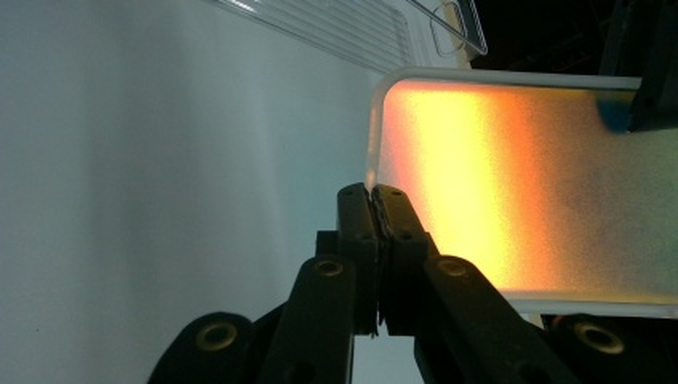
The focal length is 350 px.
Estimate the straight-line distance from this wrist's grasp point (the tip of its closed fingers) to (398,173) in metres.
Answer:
0.03

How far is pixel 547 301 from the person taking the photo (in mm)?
124

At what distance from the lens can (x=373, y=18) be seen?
336 millimetres

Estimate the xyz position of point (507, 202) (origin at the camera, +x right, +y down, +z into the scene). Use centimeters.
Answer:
(6.5, 0.4, 13.3)

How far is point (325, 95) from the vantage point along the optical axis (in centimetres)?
26.2

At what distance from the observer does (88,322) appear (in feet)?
0.44

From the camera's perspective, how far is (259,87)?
221mm

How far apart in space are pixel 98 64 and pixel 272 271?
5.17 inches

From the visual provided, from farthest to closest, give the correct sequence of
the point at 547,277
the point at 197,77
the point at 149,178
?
1. the point at 197,77
2. the point at 149,178
3. the point at 547,277

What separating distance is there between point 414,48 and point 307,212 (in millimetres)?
254

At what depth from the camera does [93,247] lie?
0.460ft

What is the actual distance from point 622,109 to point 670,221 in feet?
0.14

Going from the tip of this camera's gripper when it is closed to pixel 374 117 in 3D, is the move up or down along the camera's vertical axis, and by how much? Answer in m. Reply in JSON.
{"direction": "up", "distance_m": 0.035}

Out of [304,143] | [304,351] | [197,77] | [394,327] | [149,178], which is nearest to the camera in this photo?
[304,351]

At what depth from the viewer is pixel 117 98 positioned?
162 millimetres

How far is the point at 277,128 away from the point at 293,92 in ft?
0.12

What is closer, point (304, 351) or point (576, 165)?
point (304, 351)

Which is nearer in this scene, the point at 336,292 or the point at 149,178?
the point at 336,292

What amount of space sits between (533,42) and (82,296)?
1834 mm

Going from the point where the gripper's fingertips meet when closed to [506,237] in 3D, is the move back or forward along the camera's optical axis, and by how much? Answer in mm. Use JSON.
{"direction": "forward", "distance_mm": 20}

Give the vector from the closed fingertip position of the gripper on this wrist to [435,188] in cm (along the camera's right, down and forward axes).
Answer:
(2.9, -0.8, 2.4)

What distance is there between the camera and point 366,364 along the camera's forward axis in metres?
0.22

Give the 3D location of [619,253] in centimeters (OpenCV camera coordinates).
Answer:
(10.4, 2.3, 12.8)

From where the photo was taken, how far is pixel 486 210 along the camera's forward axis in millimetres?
134

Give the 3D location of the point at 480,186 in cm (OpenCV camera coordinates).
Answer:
(5.5, -0.2, 13.5)

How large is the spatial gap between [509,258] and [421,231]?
0.222 ft

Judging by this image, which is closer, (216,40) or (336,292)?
(336,292)
